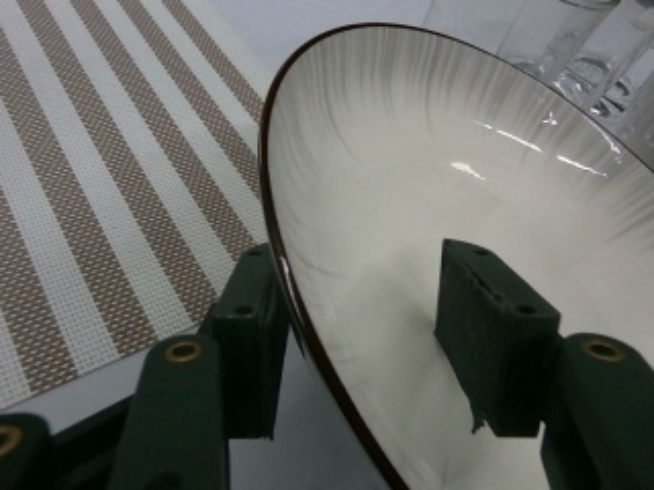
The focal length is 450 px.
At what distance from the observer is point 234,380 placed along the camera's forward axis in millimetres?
73

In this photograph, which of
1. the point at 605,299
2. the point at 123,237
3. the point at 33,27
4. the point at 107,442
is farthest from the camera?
the point at 33,27

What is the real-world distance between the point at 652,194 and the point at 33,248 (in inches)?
9.12

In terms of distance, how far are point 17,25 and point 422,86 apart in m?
0.18

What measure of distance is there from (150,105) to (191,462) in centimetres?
17.8

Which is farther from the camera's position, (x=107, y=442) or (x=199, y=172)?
(x=199, y=172)

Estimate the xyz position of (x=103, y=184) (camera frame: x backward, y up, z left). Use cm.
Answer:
(-16.2, 2.2, 8.2)

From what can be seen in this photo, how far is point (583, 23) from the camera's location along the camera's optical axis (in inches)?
6.78

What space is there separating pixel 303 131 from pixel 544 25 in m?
0.12

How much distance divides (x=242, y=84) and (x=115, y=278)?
0.12 meters

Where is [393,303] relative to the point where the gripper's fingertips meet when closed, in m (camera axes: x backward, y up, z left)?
(-0.011, -0.009, -0.009)

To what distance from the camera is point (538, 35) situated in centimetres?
17.5

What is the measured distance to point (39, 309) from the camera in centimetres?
13.0

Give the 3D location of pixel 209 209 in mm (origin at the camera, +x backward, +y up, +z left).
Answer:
(-168, 14, 44)

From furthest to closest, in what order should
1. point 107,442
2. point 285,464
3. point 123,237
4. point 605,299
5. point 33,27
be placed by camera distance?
point 33,27, point 605,299, point 123,237, point 285,464, point 107,442

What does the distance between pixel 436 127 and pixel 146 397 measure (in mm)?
151

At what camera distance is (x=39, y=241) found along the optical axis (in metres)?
0.14

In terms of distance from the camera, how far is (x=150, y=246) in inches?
5.98

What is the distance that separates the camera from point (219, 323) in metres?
0.07

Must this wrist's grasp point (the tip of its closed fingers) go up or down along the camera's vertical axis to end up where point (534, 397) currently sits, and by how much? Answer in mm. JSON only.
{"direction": "down", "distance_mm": 18}

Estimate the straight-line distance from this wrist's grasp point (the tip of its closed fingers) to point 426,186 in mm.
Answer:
68

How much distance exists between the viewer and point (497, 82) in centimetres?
18.2

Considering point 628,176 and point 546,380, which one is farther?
point 628,176

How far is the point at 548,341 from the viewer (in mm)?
70

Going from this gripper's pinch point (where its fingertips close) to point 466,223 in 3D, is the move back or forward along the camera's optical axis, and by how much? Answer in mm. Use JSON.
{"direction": "forward", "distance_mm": 60}

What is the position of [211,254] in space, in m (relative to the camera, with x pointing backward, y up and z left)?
(-0.157, -0.003, 0.041)

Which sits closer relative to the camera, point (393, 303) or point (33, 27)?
point (393, 303)
